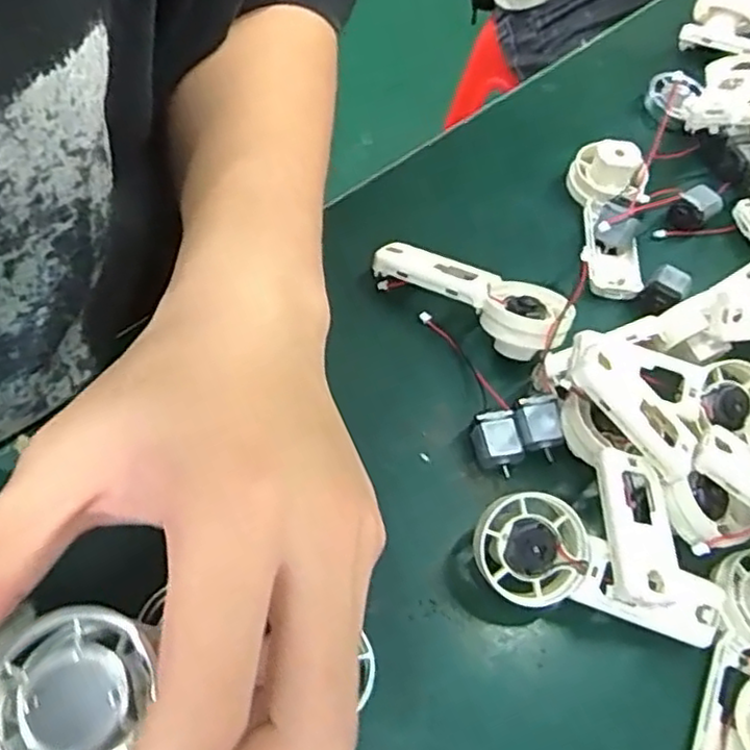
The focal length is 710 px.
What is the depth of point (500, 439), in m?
0.28
